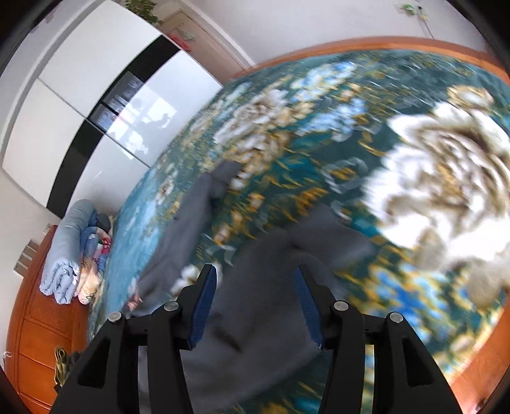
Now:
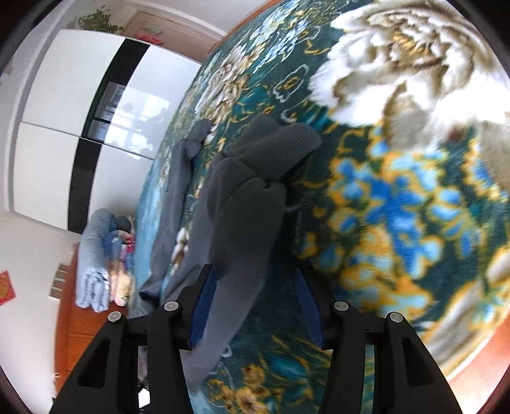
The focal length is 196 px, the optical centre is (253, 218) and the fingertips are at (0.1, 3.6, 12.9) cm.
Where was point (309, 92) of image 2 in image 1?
[362, 194]
